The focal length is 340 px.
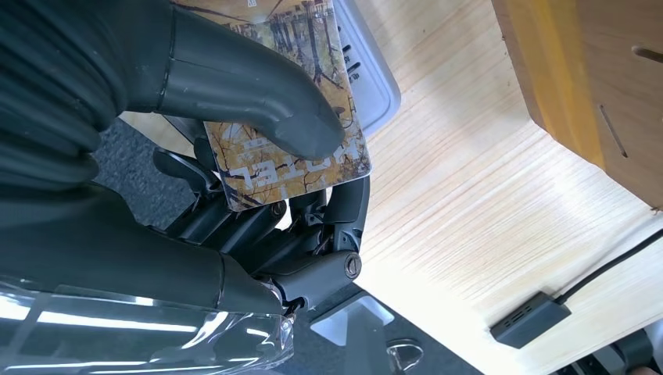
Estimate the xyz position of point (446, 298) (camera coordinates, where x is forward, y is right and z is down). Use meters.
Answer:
(0.302, 0.104, 0.096)

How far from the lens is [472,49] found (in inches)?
6.83

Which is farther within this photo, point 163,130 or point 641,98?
point 163,130

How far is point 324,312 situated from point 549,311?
1.317 metres

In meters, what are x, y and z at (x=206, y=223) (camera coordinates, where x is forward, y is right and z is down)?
(0.140, -0.051, 0.013)

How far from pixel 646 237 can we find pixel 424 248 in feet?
0.755

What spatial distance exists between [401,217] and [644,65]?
0.493 feet

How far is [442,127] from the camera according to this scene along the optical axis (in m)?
0.198

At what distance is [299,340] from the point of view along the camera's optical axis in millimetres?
1640

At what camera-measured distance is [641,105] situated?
112 millimetres

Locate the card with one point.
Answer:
[274, 173]

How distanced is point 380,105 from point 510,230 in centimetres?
18.1

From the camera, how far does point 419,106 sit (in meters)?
0.187

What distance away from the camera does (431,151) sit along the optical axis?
0.206m

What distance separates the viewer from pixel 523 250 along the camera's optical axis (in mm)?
283

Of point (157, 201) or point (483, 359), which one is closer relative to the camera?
point (483, 359)

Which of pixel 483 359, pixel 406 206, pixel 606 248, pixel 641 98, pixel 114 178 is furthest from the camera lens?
pixel 114 178

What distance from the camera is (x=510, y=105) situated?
19.7 centimetres
